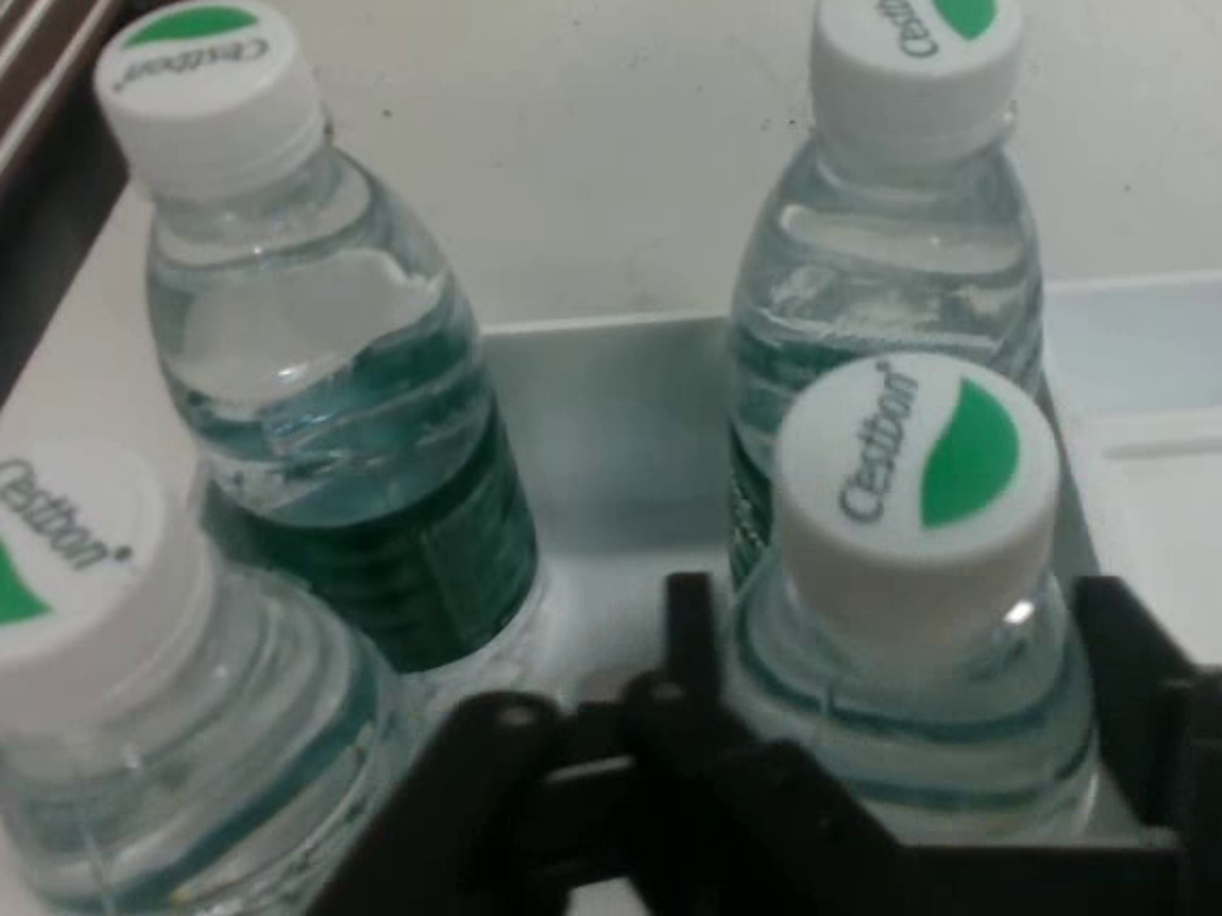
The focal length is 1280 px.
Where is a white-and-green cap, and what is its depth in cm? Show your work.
Position in the image: (209, 96)
Edges: (117, 141), (303, 57)
Size in the image = √((303 - 117)² + (141 - 57)²) = 204 px
Physical size ≈ 3.1 cm
Depth = focal length × physical size / size in the image = 1280 × 3.1 / 204 = 19.5 cm
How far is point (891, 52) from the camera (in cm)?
18.7
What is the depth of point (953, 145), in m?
0.195
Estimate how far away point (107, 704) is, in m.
0.145
